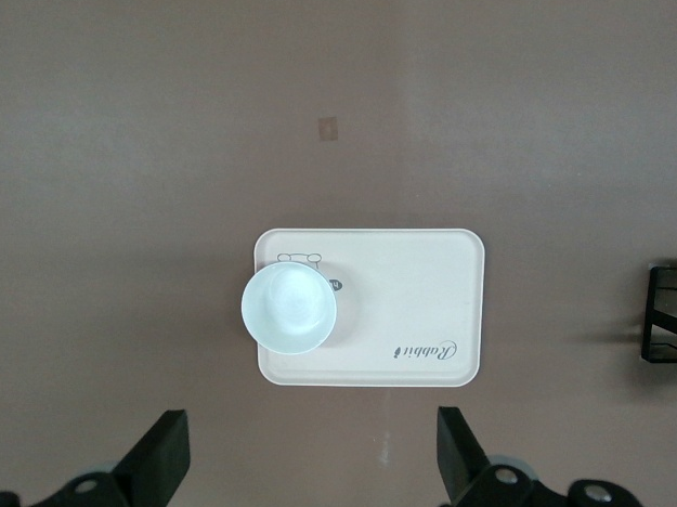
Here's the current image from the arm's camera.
Is the surface at <250, 113> less than 100 centimetres from the camera?
Options: Yes | No
Yes
Kindly provide the distance between the surface at <435, 469> and the surface at <250, 113>.
Options: 37.5 centimetres | 56.2 centimetres
56.2 centimetres
I need to know if the surface at <25, 89> is closer than 40 centimetres to the camera.
Options: No | Yes
No
Give me the range from the camera to the surface at <59, 346>.
Options: 60.5 centimetres | 114.8 centimetres
60.5 centimetres
Check: the surface at <21, 143> nearer than 30 centimetres to camera?
Options: Yes | No
No
